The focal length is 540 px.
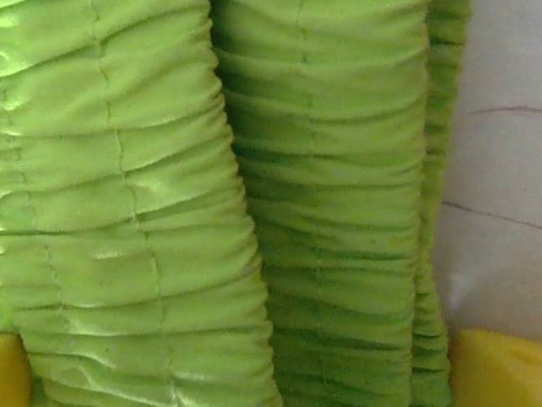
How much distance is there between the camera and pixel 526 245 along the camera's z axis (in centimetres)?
8.7

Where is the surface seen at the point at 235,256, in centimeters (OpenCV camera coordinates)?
(-0.5, 0.7, 7.2)

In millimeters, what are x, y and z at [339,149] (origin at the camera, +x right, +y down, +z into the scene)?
(9, -7, 73)

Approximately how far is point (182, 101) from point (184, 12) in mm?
11

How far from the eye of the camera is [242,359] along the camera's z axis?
0.248 feet

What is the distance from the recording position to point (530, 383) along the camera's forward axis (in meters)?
0.075

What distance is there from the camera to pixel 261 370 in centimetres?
7.6

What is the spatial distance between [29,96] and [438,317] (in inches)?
2.79

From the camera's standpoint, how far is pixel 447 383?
9.5 centimetres

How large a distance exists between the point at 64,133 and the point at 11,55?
12 mm

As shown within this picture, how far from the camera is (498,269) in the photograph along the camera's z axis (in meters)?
0.091

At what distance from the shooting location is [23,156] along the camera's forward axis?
0.231ft

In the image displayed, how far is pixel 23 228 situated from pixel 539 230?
77 mm

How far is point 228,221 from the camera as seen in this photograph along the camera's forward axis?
71 mm

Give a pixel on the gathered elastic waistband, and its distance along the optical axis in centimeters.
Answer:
(124,130), 6.7 centimeters
